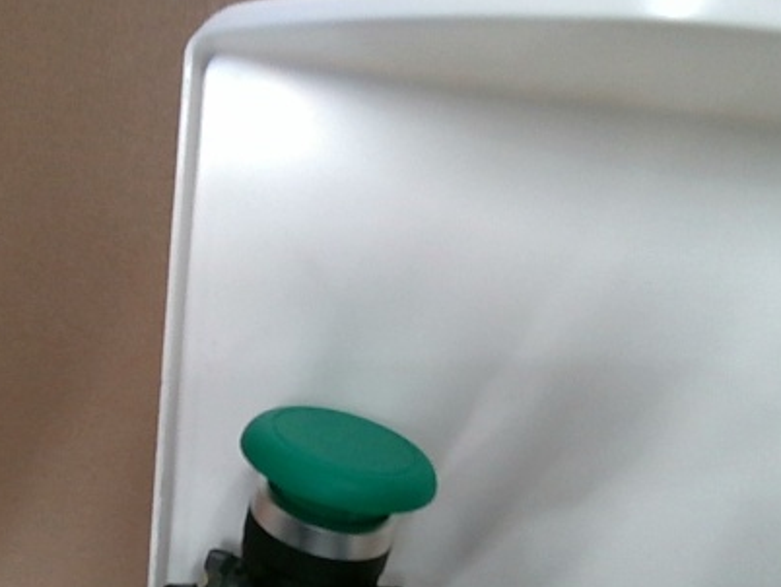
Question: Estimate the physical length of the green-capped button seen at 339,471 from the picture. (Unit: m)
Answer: Around 0.037 metres

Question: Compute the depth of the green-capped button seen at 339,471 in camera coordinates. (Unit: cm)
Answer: Around 13.4 centimetres

